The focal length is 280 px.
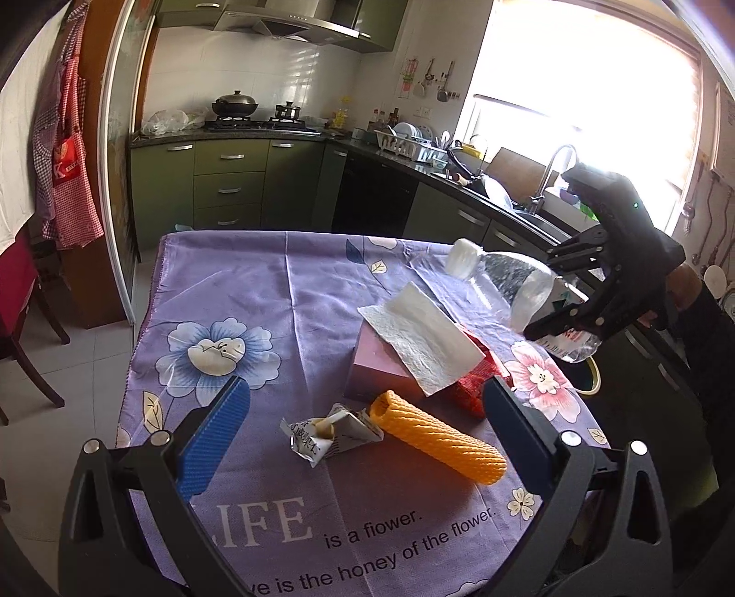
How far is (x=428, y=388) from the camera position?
0.823 feet

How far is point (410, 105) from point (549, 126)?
40.39 inches

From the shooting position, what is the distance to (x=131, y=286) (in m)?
1.141

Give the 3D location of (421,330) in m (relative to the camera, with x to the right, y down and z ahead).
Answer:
(0.062, 0.032, 0.309)

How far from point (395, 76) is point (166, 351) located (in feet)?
7.761

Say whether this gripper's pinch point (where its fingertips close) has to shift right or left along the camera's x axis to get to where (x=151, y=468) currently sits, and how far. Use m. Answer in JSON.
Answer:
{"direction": "left", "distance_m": 0.058}

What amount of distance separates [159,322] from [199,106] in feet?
6.601

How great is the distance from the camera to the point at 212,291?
360 mm

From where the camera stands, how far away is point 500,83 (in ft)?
4.034

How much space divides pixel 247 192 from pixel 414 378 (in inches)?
68.81

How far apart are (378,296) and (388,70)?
2.240 meters

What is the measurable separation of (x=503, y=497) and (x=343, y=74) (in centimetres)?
273.3

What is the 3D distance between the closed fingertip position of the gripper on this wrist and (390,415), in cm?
9.2

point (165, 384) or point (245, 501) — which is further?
point (165, 384)

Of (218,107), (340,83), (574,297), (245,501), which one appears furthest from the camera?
(340,83)

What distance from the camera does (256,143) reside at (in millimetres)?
1443

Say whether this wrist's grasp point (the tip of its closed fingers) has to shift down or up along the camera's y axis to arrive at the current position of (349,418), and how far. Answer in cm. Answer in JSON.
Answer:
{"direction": "down", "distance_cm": 6.4}

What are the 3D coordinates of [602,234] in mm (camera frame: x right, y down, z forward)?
(245, -69, 209)

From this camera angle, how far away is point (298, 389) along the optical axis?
0.278m

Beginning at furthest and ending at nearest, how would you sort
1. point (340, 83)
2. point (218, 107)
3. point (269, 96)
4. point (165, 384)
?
point (340, 83) → point (269, 96) → point (218, 107) → point (165, 384)

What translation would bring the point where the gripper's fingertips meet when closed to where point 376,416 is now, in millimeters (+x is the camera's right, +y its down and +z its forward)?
(9, 58, 84)

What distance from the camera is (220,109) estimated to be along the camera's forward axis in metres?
1.328

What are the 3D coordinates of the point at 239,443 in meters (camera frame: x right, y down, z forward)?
(-0.112, 0.127, 0.213)

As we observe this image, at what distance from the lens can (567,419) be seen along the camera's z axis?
12.37 inches

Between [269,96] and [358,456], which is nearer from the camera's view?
[358,456]

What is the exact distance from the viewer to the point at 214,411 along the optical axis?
8.5 centimetres

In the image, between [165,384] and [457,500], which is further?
[165,384]
